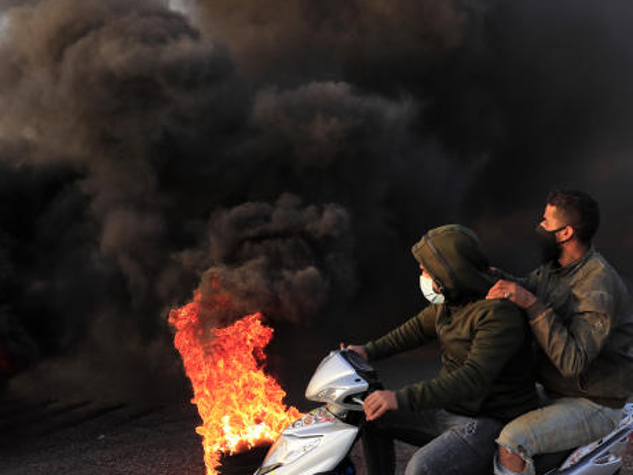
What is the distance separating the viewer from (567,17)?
14925 millimetres

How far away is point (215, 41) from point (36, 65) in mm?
2302

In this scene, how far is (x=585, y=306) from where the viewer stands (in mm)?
3372

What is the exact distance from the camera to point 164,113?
9.12 meters

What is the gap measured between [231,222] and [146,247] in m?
1.07

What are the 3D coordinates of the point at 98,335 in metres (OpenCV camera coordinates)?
(-2.60, 1.17, 9.32)

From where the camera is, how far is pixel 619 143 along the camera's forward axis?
59.8 feet

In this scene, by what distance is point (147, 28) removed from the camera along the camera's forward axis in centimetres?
957

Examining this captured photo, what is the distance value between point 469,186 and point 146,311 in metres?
6.64

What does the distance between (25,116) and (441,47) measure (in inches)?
250

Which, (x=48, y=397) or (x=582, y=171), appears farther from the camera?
(x=582, y=171)

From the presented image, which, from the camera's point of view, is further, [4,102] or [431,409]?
[4,102]

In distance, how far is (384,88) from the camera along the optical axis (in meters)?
12.4

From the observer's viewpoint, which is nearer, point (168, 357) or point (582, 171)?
point (168, 357)

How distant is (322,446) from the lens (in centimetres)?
339

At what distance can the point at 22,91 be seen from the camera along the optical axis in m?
10.3

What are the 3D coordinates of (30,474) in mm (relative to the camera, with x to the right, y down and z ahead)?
(-2223, 1843, 6027)

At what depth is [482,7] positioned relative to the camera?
1298cm

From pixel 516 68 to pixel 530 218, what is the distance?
2929mm

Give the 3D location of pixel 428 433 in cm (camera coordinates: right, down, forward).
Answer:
(52, 90, 367)

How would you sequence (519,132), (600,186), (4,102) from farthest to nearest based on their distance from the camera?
(600,186), (519,132), (4,102)

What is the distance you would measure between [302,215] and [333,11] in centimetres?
550

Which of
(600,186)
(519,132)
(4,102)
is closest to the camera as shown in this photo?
(4,102)
